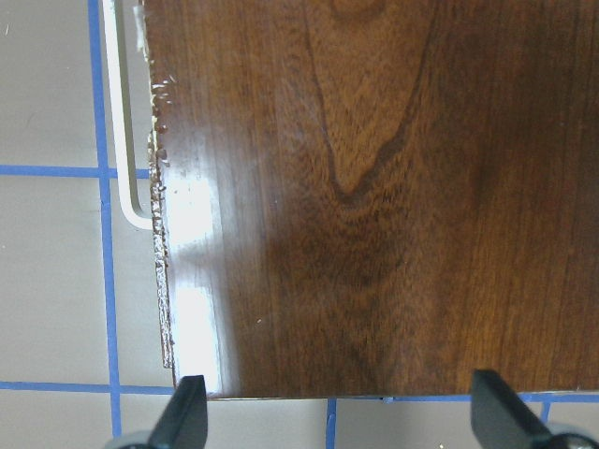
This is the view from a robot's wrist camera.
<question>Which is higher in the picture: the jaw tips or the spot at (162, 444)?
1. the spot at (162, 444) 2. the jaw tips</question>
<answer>2</answer>
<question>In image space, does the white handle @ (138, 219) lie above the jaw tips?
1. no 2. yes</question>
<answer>2</answer>
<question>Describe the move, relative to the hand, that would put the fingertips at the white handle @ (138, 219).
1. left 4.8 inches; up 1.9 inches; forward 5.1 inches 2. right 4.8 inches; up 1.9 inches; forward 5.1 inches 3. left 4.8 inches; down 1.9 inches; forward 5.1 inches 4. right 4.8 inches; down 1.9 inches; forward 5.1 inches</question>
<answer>1</answer>
